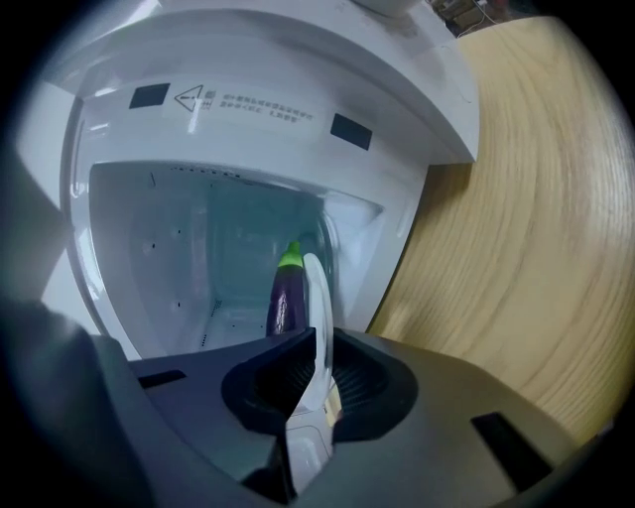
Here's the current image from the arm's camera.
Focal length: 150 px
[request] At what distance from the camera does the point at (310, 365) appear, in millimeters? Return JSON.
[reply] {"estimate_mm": 94}
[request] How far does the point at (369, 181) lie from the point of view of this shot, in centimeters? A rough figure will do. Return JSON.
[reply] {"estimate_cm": 8}
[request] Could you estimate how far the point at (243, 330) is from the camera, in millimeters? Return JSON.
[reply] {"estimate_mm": 284}
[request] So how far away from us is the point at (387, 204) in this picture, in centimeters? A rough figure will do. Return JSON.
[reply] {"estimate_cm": 9}
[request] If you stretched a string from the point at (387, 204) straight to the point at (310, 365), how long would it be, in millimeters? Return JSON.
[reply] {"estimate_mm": 125}
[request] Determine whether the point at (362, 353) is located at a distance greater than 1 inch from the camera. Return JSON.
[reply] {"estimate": true}
